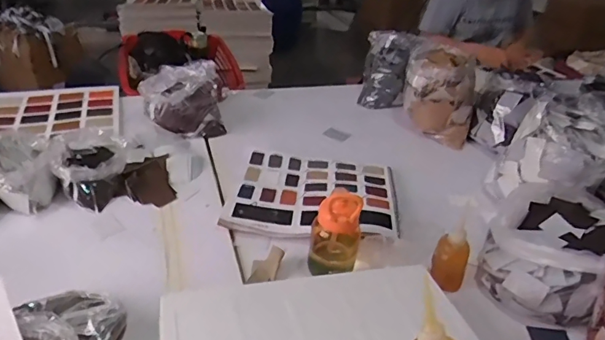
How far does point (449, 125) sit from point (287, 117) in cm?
50.7

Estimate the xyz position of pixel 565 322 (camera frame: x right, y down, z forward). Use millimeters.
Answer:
(449, 260, 800)

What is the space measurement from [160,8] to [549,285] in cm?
197.7

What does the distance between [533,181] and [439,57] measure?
507 mm

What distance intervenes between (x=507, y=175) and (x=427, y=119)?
0.33 meters

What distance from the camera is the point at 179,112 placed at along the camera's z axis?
1188mm

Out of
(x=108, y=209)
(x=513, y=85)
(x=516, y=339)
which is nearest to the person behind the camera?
(x=516, y=339)

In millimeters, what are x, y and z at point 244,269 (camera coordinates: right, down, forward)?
(-108, 186, 875)

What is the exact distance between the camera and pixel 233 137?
48.60 inches

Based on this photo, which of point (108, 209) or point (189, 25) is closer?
point (108, 209)

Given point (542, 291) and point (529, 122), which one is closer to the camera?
point (542, 291)

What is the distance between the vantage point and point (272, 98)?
4.885 ft

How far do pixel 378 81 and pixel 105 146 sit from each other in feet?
2.77

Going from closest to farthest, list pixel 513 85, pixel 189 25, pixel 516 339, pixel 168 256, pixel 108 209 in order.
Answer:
pixel 516 339 → pixel 168 256 → pixel 108 209 → pixel 513 85 → pixel 189 25

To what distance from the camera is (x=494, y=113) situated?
1245 mm

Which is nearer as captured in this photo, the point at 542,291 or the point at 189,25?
the point at 542,291

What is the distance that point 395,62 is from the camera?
1.44 metres

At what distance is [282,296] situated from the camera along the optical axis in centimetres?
67.1

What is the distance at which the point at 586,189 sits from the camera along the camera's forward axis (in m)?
0.94

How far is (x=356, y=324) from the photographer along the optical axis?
0.66 m

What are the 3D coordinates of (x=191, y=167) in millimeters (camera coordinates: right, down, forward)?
(-266, -6, 1109)

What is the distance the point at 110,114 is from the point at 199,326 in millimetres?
897

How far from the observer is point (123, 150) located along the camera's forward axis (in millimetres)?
1098
